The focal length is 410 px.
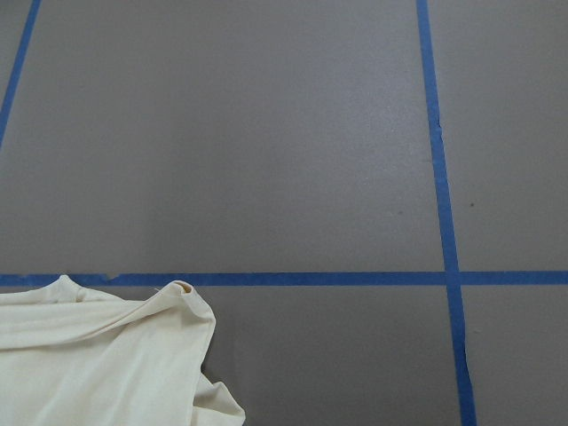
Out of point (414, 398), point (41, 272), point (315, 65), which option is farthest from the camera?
point (315, 65)

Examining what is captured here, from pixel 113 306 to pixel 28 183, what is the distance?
0.148 m

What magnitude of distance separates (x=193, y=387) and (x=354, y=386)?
0.114 metres

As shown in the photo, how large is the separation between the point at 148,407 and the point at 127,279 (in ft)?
0.318

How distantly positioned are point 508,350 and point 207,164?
0.268 meters

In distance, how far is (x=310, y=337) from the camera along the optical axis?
0.298 meters

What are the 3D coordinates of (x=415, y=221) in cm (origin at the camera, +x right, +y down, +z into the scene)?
(10.1, 0.8, 31.8)

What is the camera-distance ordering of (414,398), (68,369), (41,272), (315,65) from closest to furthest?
1. (414,398)
2. (68,369)
3. (41,272)
4. (315,65)

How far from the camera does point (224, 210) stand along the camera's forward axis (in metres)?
0.337

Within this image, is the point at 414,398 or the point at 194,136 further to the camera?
the point at 194,136

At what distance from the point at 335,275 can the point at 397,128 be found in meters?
0.136

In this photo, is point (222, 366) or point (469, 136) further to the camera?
point (469, 136)

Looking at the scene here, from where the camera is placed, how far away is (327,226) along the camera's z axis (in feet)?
1.064

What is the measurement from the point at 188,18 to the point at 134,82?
8.6cm

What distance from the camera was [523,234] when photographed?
1.006 ft

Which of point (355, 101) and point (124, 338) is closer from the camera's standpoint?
point (124, 338)

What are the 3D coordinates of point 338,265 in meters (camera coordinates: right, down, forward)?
(0.041, 0.041, 0.313)

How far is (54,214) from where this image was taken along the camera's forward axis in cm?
35.2

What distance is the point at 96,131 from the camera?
37.6 cm

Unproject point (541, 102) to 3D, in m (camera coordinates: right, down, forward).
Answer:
(0.214, -0.091, 0.340)

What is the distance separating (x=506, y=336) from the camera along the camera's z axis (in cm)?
28.5

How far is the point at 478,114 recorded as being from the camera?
0.342 metres

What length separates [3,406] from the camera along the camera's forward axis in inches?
11.47
